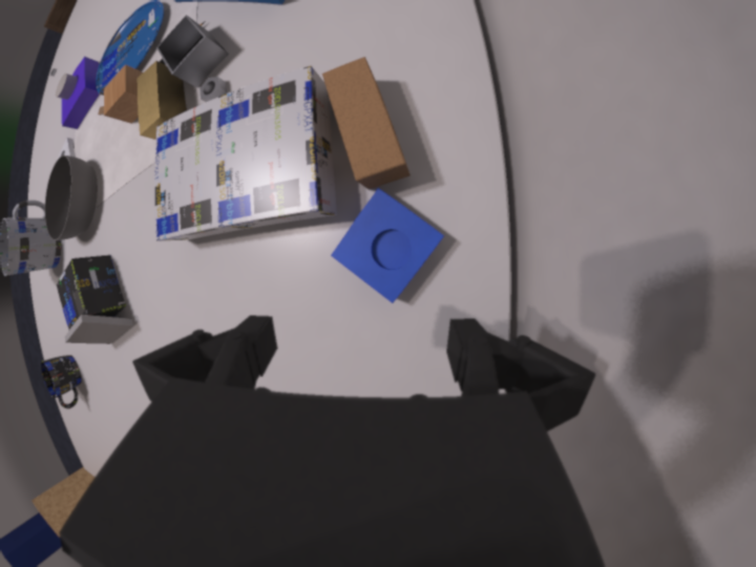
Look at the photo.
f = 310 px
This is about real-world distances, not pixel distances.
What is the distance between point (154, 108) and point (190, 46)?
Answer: 11 cm
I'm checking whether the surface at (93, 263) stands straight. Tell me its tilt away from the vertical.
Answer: 0°
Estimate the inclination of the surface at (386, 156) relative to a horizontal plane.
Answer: 0°
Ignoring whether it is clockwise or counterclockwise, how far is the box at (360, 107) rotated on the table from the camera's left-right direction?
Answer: 72°
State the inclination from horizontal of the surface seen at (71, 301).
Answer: 0°
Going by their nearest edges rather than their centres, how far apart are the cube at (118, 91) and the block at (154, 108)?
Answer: 2 cm
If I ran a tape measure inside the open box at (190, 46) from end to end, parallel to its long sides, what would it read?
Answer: 7 cm
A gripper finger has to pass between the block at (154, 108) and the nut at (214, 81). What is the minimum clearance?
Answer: 3 cm
